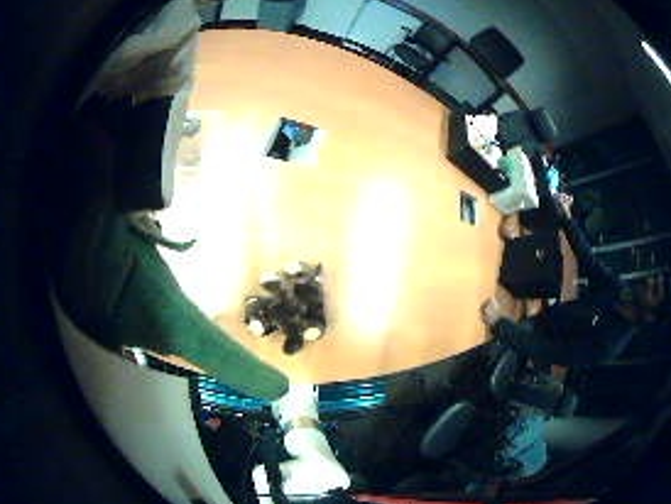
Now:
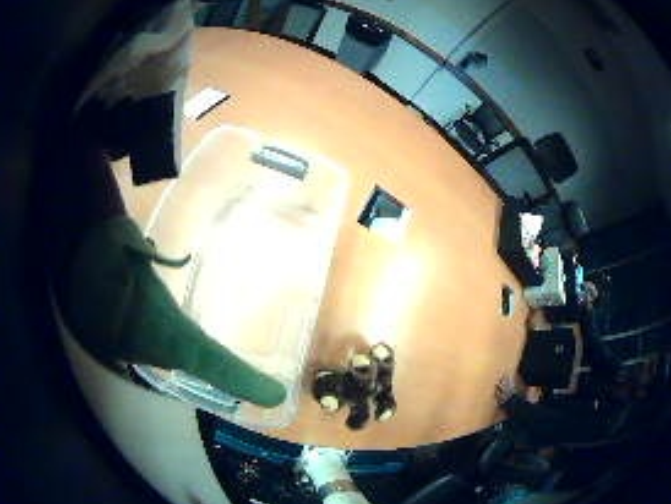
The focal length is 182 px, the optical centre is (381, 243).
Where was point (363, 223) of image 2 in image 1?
[273, 156]
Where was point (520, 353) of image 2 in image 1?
[497, 264]
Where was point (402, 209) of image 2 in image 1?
[314, 132]
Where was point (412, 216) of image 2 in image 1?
[327, 137]
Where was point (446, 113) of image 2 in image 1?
[385, 40]
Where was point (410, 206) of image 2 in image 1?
[323, 128]
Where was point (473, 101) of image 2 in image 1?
[412, 23]
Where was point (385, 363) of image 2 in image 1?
[299, 278]
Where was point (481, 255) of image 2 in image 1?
[426, 165]
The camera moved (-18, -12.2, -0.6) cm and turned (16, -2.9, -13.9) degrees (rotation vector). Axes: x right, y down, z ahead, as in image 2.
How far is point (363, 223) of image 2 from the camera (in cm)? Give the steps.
In image 1: (273, 156)
Lens distortion: too large to triangulate
Depth by eye ≈ 51.8 cm
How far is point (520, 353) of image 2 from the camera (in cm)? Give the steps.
In image 1: (497, 264)
Lens distortion: too large to triangulate
Depth by eye ≈ 74.5 cm
